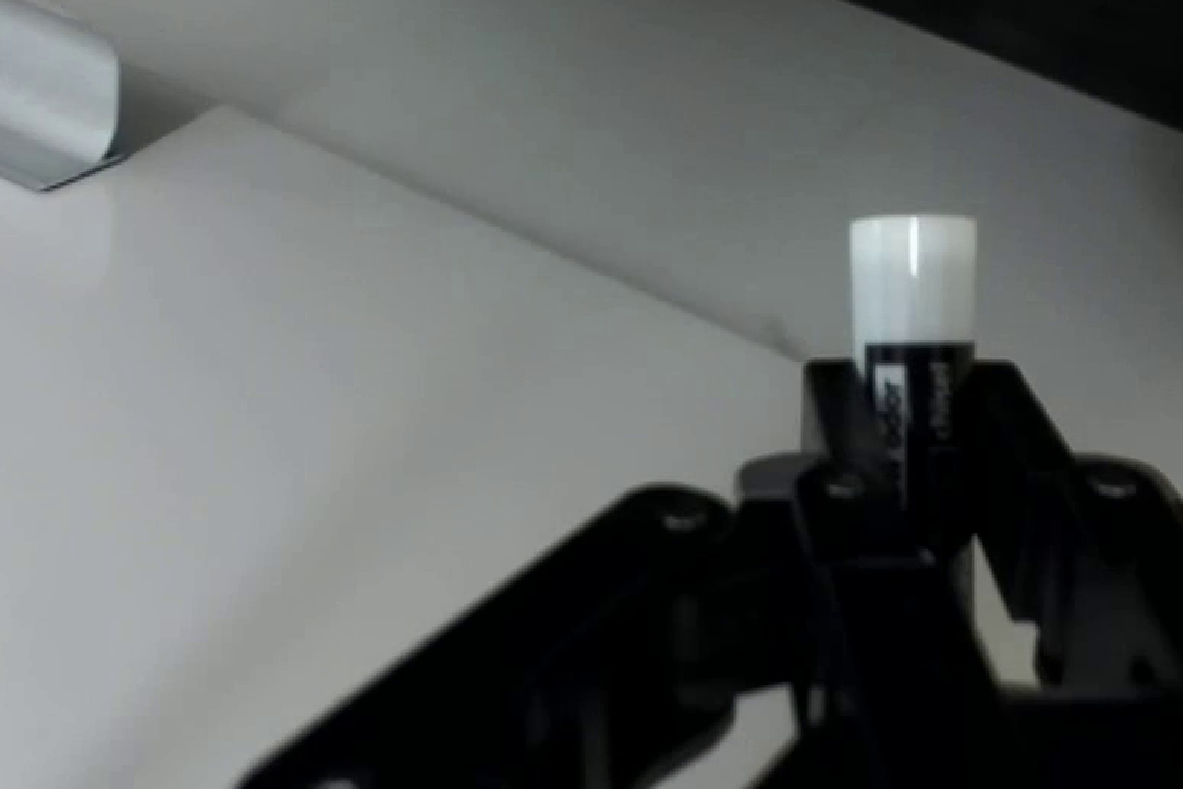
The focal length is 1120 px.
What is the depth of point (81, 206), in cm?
40.6
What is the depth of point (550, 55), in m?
0.738
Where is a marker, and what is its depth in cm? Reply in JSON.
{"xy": [910, 246], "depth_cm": 15.6}
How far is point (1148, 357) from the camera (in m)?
0.622
